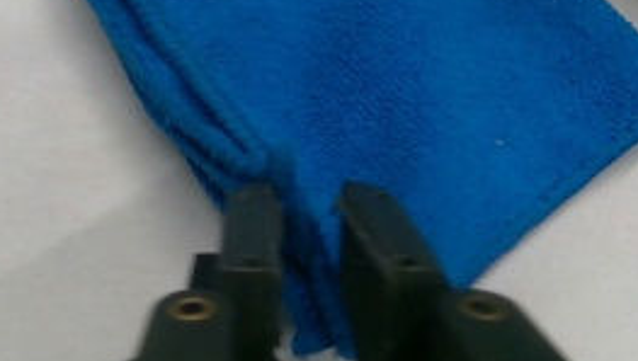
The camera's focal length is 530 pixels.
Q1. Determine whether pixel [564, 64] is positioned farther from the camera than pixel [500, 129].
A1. Yes

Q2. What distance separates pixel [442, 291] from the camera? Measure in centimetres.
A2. 7.6 cm

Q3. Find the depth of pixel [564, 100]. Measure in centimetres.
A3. 16.3 cm

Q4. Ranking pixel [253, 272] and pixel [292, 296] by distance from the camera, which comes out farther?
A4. Pixel [292, 296]

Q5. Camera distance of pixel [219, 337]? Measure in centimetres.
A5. 6.1 cm

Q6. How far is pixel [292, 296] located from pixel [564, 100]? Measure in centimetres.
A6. 10.8 cm

